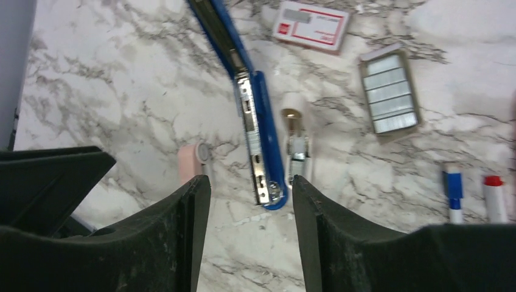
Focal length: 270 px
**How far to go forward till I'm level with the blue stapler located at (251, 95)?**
Approximately 0.130 m.

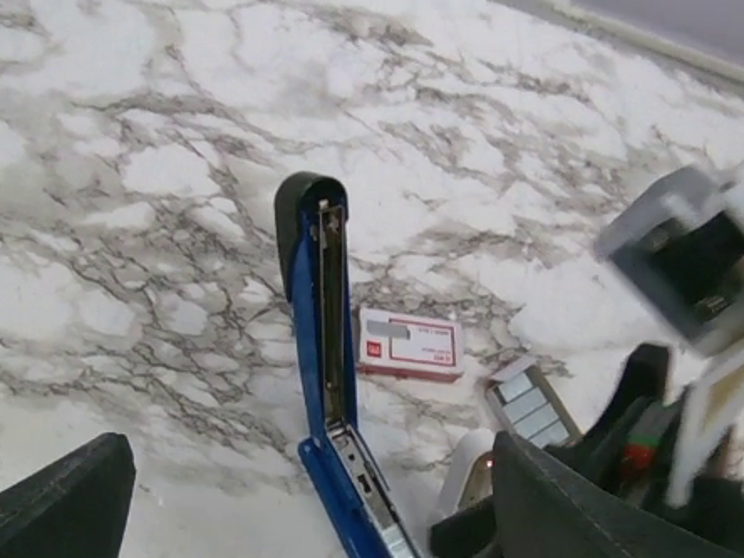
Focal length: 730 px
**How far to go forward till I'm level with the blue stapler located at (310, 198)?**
Approximately 0.176 m.

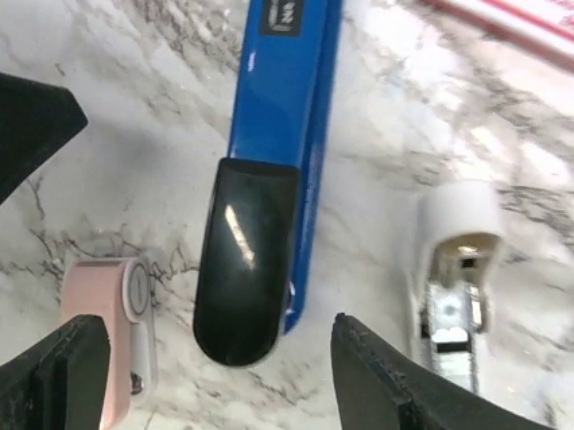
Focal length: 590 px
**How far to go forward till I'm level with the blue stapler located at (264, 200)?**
Approximately 0.043 m.

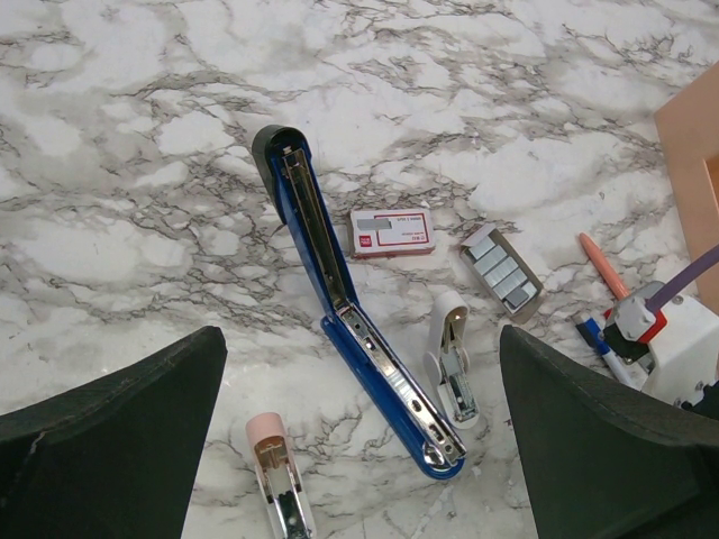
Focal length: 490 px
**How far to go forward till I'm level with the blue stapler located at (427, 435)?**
Approximately 0.054 m.

